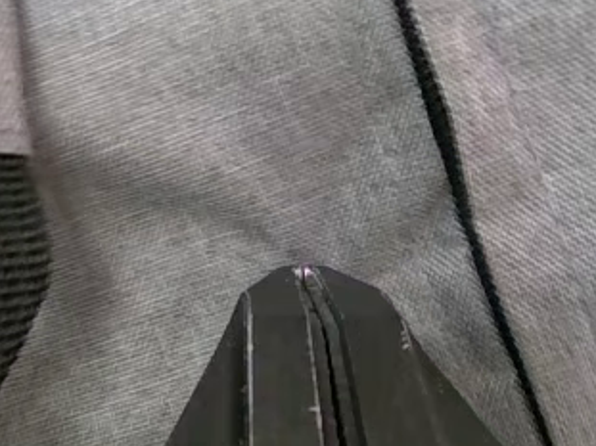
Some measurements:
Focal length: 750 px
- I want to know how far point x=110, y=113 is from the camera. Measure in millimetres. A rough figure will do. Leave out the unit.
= 98
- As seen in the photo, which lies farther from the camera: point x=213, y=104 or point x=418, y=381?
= point x=213, y=104
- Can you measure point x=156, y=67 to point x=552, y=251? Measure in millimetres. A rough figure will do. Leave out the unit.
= 55
